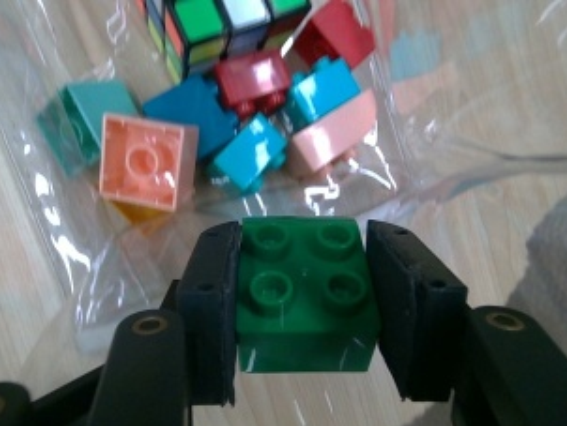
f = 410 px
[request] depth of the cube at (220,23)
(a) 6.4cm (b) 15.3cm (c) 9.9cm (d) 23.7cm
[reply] b
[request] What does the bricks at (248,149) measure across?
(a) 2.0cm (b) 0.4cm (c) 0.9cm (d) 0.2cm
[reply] a
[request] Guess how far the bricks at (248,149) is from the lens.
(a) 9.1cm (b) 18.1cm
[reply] b
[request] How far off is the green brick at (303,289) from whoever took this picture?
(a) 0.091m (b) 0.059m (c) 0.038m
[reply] a
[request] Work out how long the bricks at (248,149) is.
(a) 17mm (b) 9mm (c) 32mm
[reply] c
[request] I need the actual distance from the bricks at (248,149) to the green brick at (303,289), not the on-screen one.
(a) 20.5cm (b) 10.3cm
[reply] b
